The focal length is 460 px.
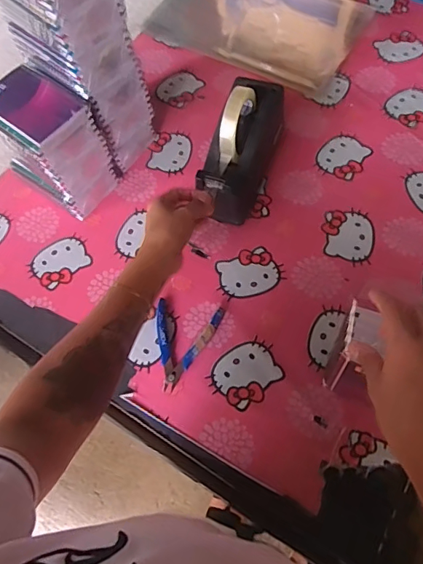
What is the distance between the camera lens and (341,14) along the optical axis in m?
0.896

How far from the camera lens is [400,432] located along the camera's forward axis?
1.091ft

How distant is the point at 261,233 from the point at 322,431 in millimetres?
282

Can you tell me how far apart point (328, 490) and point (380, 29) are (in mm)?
789

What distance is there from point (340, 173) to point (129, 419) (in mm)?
467

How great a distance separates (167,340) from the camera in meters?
0.608

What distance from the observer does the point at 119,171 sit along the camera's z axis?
727 mm

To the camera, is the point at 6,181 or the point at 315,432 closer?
the point at 315,432

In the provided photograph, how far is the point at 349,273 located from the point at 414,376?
0.308 meters

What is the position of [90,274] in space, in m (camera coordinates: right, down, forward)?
(-0.174, -0.012, 0.671)

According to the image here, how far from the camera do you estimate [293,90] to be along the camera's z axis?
0.774 m

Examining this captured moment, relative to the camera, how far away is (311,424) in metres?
0.553

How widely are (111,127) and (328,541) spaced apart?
0.592 metres

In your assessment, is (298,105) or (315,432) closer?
(315,432)

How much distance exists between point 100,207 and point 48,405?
14.56 inches

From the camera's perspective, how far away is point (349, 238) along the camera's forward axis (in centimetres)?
64.5

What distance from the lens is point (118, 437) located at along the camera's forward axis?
1459 mm

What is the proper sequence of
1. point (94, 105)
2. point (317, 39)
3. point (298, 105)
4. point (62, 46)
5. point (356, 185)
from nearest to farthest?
point (62, 46) < point (94, 105) < point (356, 185) < point (298, 105) < point (317, 39)

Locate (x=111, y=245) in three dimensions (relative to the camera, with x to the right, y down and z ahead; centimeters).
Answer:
(-14.8, -5.5, 68.5)

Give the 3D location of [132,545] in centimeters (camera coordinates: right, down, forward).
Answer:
(-4.4, 14.8, 26.8)

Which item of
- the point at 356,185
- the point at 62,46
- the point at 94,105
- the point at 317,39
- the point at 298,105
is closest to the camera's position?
the point at 62,46

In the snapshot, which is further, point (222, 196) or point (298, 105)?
point (298, 105)

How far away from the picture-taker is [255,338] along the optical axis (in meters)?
0.604
